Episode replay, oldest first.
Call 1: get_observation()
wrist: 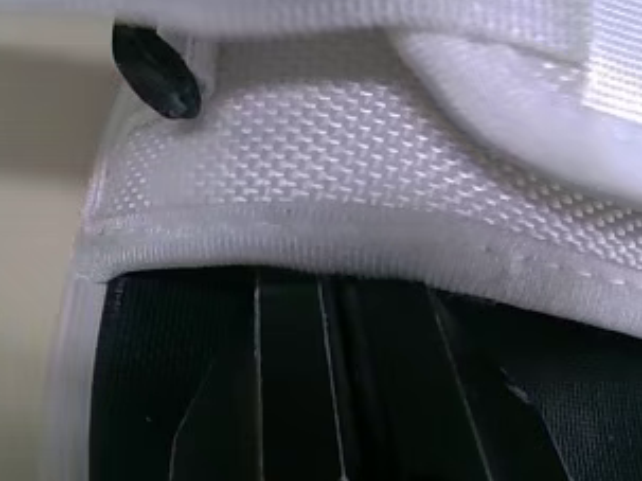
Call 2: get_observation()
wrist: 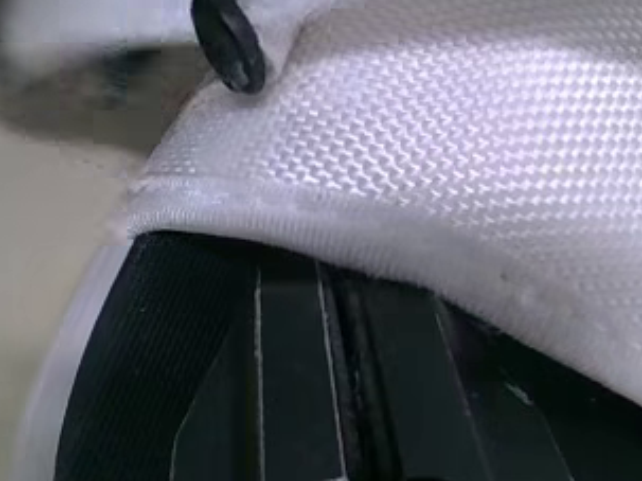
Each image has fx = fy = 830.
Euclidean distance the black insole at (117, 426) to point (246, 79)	4.1 cm.
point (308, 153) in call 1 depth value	7.8 cm.
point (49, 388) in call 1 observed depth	10.1 cm.
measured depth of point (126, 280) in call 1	9.0 cm.
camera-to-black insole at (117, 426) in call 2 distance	9.3 cm.
